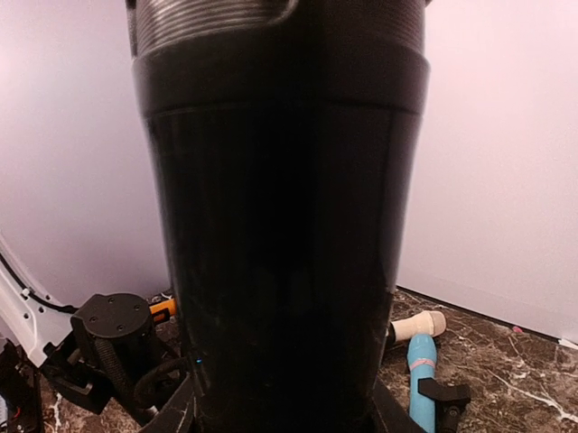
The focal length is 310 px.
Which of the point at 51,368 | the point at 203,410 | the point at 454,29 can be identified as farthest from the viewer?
the point at 454,29

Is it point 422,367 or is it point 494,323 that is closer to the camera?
point 422,367

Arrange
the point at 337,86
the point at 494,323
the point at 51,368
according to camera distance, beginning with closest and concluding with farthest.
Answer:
the point at 337,86 < the point at 51,368 < the point at 494,323

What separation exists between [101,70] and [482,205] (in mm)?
825

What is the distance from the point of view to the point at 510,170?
38.8cm

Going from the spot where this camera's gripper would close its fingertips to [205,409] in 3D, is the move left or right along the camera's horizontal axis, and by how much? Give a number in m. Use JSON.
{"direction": "left", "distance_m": 0.018}

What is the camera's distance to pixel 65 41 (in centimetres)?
49.9

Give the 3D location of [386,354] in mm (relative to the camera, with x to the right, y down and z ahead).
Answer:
(170, 222, 445)

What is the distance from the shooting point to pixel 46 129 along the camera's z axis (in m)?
0.52

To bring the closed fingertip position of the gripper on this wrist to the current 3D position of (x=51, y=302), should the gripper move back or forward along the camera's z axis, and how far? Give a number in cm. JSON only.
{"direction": "forward", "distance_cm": 14.8}

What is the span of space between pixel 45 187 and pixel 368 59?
0.73 m

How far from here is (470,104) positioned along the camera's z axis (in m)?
0.40

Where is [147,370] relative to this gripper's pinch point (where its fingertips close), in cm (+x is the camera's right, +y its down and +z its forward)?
(-10.5, 6.8, 11.4)

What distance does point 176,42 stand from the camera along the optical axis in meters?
0.04

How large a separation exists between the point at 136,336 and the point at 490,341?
1.696ft

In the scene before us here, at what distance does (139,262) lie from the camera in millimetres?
727

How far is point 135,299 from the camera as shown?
230 mm

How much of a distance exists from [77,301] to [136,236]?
22.9cm

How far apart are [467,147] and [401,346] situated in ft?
1.13

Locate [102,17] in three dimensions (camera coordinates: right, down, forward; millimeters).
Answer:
(-419, -470, 539)

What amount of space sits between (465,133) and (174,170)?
513mm

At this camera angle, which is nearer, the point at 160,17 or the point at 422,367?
the point at 160,17

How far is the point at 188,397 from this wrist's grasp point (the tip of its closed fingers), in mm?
34

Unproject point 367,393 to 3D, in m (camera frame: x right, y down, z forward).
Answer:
(0.020, 0.041, 0.062)

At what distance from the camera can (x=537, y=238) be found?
37.8 centimetres

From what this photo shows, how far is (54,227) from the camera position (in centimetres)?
57.3

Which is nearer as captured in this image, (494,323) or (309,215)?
(309,215)
